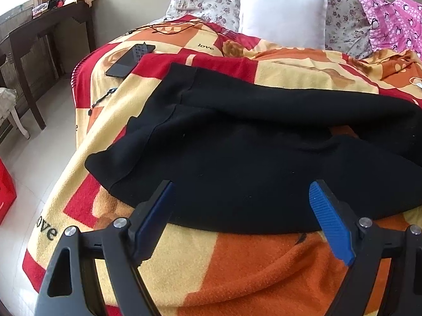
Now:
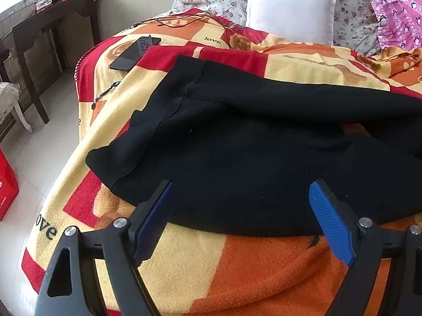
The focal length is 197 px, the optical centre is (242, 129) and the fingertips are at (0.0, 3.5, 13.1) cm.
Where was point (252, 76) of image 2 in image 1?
[243, 82]
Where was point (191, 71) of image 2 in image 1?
[184, 78]
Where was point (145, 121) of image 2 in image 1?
[140, 127]
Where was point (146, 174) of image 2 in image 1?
[142, 177]
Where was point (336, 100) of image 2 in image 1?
[325, 104]
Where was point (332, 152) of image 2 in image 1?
[320, 154]
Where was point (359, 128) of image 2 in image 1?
[347, 130]
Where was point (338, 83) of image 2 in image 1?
[326, 87]
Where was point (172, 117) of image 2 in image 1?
[166, 123]
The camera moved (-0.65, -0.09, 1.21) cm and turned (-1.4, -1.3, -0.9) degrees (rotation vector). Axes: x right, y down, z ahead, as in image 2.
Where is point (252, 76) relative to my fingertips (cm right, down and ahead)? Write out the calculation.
In image 1: (243, 82)
Lens distortion: small
With the camera's turn undone = (243, 82) rotated by (1.4, 1.3, 0.9) degrees = (248, 77)
Parallax in x = 248 − 252 = -4 px, too small to triangulate
Depth by eye ≈ 29.4 cm
Right of the camera ≈ 1.5 cm
Down from the camera ≈ -8.1 cm
Offset = (right, down, depth) − fingertips = (1.5, -8.1, 29.4) − (0.0, 3.5, 13.1) = (1.5, -11.6, 16.3) cm
Between the fingers? no
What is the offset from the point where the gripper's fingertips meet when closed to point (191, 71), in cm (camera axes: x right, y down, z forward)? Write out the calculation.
In image 1: (184, 78)
Lens distortion: small
With the camera's turn undone = (184, 78) rotated by (1.4, 1.3, 0.9) degrees = (189, 72)
Parallax in x = 189 − 191 = -2 px, too small to triangulate
Depth by eye ≈ 29.9 cm
Right of the camera ≈ -8.2 cm
Down from the camera ≈ -9.4 cm
Offset = (right, down, depth) − fingertips = (-8.2, -9.4, 29.9) − (0.0, 3.5, 13.1) = (-8.2, -12.9, 16.8) cm
Between the fingers? no
